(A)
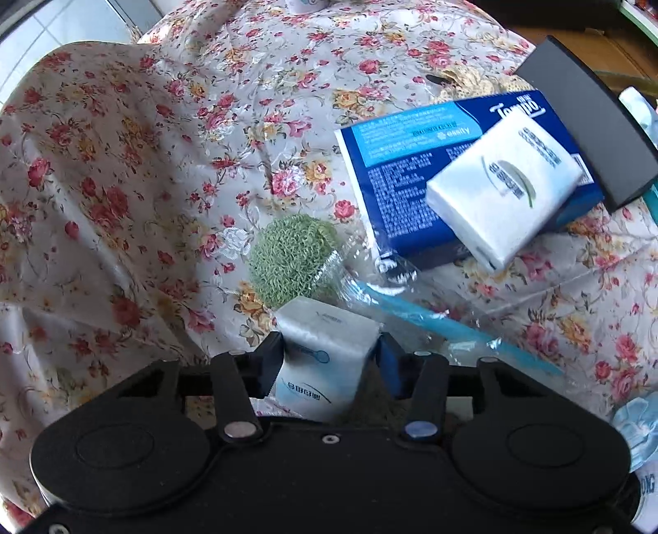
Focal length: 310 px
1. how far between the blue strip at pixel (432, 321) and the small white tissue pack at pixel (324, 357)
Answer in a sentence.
The real-world distance between the blue strip at pixel (432, 321) and the small white tissue pack at pixel (324, 357) is approximately 2 inches.
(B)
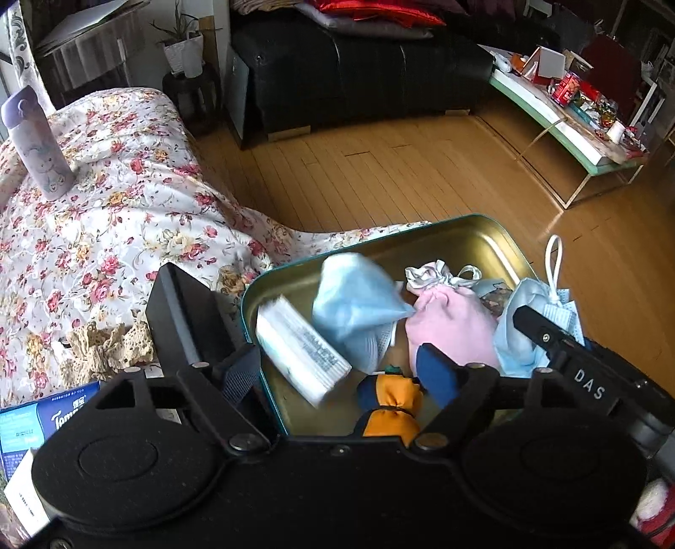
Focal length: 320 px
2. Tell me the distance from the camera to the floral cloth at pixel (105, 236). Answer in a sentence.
From the viewpoint of this photo, the floral cloth at pixel (105, 236) is 11 inches away.
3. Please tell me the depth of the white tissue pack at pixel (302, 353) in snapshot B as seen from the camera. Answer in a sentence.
The white tissue pack at pixel (302, 353) in snapshot B sits 8 inches from the camera.
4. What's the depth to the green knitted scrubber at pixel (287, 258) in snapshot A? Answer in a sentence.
The picture puts the green knitted scrubber at pixel (287, 258) in snapshot A at a depth of 7 inches.
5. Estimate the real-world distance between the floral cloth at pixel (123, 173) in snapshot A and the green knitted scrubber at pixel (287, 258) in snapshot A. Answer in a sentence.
Measured point to point, the floral cloth at pixel (123, 173) in snapshot A and the green knitted scrubber at pixel (287, 258) in snapshot A are 7 inches apart.
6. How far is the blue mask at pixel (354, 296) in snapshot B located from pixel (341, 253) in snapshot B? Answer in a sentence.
Going straight from the blue mask at pixel (354, 296) in snapshot B to pixel (341, 253) in snapshot B covers 2 inches.
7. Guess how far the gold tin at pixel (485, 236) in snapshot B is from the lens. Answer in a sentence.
The distance between the lens and the gold tin at pixel (485, 236) in snapshot B is 13 inches.
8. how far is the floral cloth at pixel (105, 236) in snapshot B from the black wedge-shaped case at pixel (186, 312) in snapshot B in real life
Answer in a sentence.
A straight line from the black wedge-shaped case at pixel (186, 312) in snapshot B to the floral cloth at pixel (105, 236) in snapshot B would be 8 inches long.
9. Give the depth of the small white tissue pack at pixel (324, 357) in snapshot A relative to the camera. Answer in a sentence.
The camera sees the small white tissue pack at pixel (324, 357) in snapshot A at a depth of 5 inches.
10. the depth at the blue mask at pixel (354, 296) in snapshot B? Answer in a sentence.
The camera sees the blue mask at pixel (354, 296) in snapshot B at a depth of 10 inches.
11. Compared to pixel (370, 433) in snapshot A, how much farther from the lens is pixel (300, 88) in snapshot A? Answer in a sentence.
The depth of pixel (300, 88) in snapshot A exceeds that of pixel (370, 433) in snapshot A by 8 inches.
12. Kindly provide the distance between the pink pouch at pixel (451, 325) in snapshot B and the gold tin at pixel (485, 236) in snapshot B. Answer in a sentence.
The straight-line distance between the pink pouch at pixel (451, 325) in snapshot B and the gold tin at pixel (485, 236) in snapshot B is 6 inches.
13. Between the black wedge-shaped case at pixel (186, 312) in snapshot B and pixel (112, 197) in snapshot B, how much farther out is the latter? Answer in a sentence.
Pixel (112, 197) in snapshot B is more remote from the camera than the black wedge-shaped case at pixel (186, 312) in snapshot B by 5 inches.
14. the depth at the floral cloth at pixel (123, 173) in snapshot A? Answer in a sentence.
In camera coordinates, the floral cloth at pixel (123, 173) in snapshot A has a depth of 9 inches.
